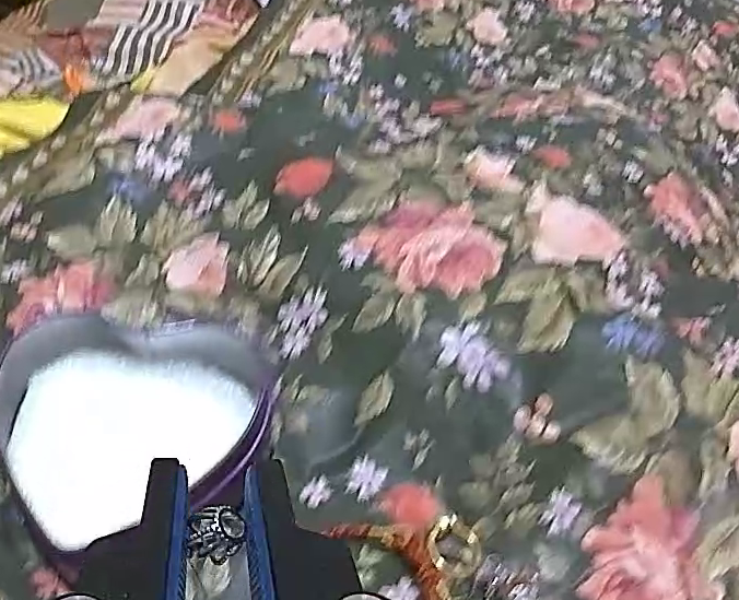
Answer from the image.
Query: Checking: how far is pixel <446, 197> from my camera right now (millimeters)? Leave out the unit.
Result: 322
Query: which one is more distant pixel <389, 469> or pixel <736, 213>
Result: pixel <736, 213>
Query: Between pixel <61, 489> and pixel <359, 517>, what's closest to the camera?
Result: pixel <61, 489>
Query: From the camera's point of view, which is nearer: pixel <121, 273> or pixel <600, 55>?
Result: pixel <121, 273>
